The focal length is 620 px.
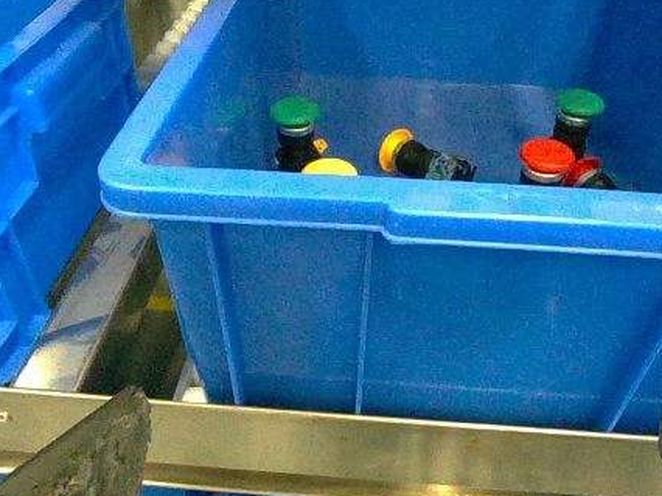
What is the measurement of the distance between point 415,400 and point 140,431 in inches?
9.82

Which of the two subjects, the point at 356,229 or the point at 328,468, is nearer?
the point at 356,229

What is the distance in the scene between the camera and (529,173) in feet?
1.57

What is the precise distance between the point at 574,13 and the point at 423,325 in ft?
1.64

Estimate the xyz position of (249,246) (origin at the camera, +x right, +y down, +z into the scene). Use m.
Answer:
(-0.034, 0.000, 0.263)

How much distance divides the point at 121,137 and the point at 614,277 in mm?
214

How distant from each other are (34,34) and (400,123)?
352mm

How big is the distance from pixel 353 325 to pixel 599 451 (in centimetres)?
13.9

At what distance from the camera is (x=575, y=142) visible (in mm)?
528

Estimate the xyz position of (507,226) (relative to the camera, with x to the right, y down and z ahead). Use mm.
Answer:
(64, -8, 225)

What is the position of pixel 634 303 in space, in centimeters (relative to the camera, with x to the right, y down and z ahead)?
(13.0, 2.4, 26.1)

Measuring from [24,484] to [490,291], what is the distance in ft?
0.72

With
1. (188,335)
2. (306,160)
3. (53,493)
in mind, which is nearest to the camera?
(53,493)

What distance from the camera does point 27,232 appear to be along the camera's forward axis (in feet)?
1.23

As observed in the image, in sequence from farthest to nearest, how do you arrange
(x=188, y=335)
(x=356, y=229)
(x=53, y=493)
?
(x=188, y=335), (x=356, y=229), (x=53, y=493)

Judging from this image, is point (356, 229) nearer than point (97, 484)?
No

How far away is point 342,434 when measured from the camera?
31.5 cm

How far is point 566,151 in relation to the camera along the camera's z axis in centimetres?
48.2

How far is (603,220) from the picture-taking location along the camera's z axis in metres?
0.22

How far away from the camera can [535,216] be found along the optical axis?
0.734ft

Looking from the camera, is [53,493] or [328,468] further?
[328,468]

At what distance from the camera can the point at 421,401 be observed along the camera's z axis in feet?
1.08

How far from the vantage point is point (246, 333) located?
0.30 metres
